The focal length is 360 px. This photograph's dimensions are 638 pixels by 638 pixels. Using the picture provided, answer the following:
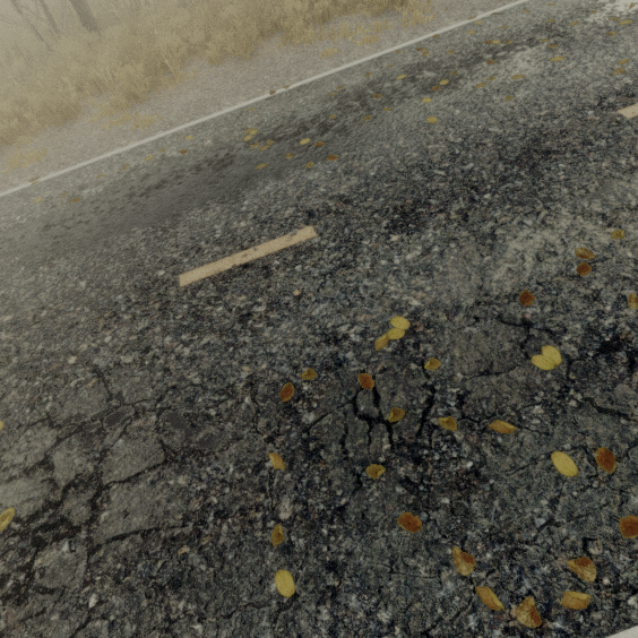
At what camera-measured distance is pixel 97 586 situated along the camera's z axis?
2.37 metres

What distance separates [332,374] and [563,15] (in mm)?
6595

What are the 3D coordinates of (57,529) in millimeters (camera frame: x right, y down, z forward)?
(-1931, 1557, 2608)

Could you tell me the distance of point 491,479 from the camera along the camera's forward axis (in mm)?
2316

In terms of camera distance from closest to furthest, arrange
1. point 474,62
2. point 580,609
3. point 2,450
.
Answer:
point 580,609
point 2,450
point 474,62

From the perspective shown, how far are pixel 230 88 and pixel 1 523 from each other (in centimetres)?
722

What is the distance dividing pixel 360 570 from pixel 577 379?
195 cm

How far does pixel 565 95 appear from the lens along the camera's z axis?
431 cm

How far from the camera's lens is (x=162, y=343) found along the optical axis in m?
3.36

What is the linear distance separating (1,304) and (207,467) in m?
3.43

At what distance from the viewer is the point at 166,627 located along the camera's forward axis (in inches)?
86.0

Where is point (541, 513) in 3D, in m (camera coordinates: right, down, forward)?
(1.34, 1.18, 2.18)

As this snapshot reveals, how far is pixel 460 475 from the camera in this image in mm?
2354

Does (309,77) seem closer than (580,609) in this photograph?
No

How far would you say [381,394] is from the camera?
2.73 m

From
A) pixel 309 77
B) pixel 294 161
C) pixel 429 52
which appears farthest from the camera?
pixel 309 77

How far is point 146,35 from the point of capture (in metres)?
8.91

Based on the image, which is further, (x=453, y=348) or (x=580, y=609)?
(x=453, y=348)

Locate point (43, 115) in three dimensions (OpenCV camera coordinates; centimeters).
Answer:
(-579, -426, 763)

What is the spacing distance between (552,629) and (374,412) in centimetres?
148

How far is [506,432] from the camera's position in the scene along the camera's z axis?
2427 millimetres

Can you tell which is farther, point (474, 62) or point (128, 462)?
point (474, 62)

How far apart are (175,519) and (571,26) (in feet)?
25.2
